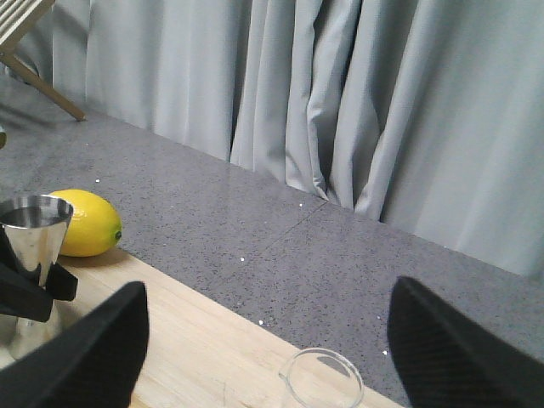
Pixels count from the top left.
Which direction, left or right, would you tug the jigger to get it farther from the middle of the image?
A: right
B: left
B
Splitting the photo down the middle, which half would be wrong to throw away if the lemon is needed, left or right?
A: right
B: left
B
